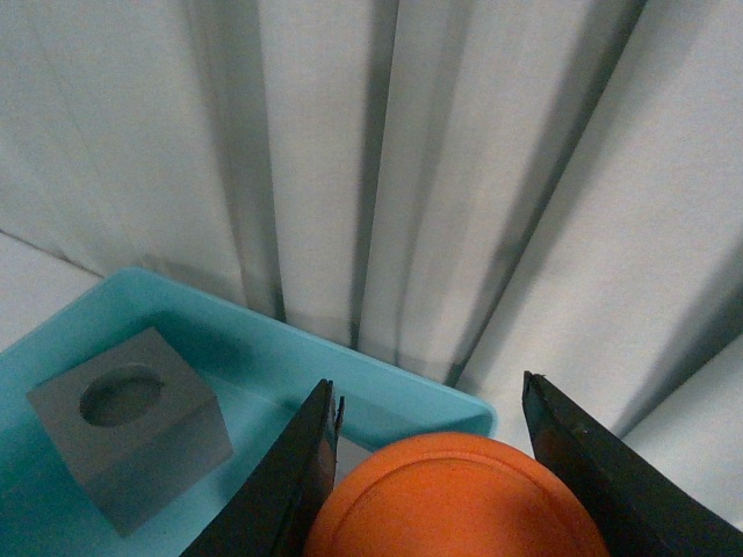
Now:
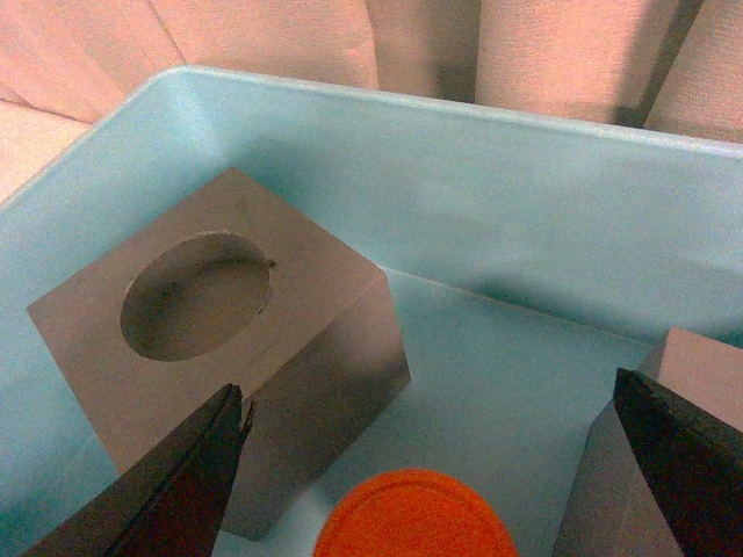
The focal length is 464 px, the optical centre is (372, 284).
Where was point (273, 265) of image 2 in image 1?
[163, 384]
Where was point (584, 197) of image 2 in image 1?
[318, 368]
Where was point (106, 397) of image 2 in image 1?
[69, 441]
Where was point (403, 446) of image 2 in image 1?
[220, 490]
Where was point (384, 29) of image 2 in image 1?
[246, 267]
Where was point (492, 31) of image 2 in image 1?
[283, 291]
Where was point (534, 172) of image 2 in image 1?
[297, 353]
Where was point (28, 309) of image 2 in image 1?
[26, 394]
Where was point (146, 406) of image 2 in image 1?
[89, 446]
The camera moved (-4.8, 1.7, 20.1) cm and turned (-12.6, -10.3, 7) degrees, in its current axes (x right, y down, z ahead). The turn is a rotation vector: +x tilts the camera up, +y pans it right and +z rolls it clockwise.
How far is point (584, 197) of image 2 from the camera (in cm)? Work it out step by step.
Same point in image 1: (318, 368)
Lens distortion: small
With the camera's turn undone = (318, 368) rotated by (12.6, 10.3, -7) degrees = (406, 266)
Disparity in x = 406 − 584 = -178 px
Pixels from centre = 406 − 372 = 34 px
Depth = (focal length × move right − pixels from centre × move ahead) / disparity = (464 × (-4.8) − 34 × 20.1) / (-178) = (-2227.2 − 683.4) / (-178) = -2910.6 / (-178) = 16.4 cm
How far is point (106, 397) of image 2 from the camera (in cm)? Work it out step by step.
Same point in image 1: (69, 441)
Lens distortion: small
With the camera's turn undone = (69, 441) rotated by (12.6, 10.3, -7) degrees = (200, 351)
Disparity in x = 200 − 106 = 94 px
Pixels from centre = 200 − 372 = -172 px
Depth = (focal length × move right − pixels from centre × move ahead) / disparity = (464 × (-4.8) − (-172) × 20.1) / 94 = (-2227.2 − (-3457.2)) / 94 = 1230 / 94 = 13.1 cm
